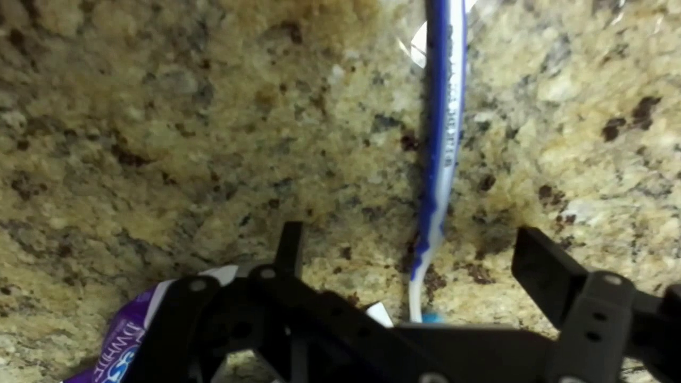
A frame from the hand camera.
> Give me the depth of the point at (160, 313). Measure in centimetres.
That's 9.5 cm.
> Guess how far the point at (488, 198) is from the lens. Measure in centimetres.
It's roughly 15.6 cm from the lens.
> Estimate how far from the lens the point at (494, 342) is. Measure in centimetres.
Somewhere near 9.1 cm.
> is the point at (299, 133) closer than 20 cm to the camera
Yep.
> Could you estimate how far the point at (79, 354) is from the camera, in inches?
Looks like 7.6 in.
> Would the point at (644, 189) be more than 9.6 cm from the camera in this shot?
Yep.
